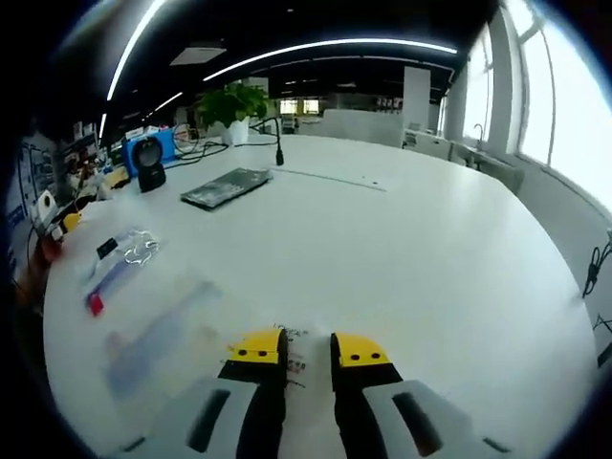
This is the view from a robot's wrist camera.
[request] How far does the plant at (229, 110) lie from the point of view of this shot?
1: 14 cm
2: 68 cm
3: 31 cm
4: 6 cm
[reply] 2
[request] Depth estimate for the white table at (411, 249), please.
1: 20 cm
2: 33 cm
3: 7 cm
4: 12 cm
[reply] 1
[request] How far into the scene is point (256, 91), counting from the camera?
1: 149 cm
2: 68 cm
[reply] 2
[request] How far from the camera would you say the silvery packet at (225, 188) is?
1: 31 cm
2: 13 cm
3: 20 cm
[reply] 1
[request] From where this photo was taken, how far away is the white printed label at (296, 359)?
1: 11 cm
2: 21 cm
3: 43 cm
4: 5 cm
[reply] 1
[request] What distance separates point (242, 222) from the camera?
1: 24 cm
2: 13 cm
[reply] 1
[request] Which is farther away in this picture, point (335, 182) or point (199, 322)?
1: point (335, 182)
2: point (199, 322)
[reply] 1
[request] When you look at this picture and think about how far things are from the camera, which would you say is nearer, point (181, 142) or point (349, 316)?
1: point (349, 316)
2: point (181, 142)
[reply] 1
